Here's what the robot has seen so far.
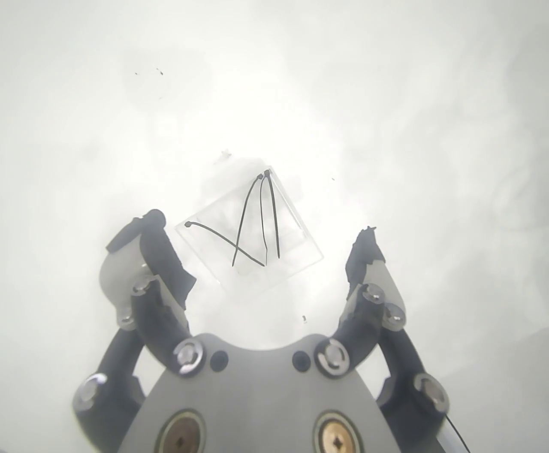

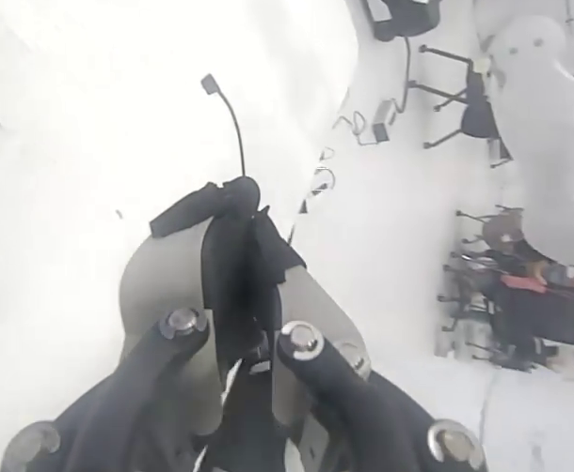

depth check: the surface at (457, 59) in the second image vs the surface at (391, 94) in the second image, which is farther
surface at (457, 59) in the second image
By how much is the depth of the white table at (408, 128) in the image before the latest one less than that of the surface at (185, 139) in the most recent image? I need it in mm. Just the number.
195
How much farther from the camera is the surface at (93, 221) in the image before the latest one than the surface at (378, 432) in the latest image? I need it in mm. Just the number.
119
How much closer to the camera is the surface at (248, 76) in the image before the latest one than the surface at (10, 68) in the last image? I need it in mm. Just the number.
84
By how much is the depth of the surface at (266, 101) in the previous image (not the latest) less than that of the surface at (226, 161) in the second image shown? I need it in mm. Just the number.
254
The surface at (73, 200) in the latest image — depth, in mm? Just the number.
284
